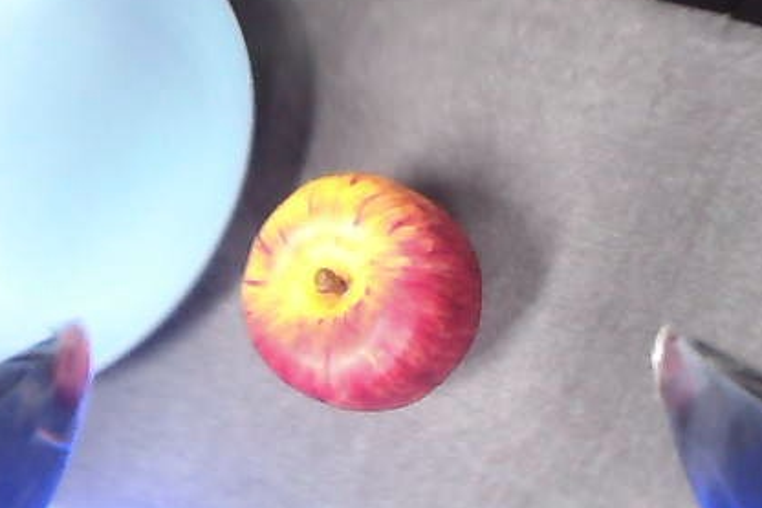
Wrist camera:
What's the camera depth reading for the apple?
The apple sits about 22.6 cm away.
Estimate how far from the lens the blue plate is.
Estimated at 34.2 cm.
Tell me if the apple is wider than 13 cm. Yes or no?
No
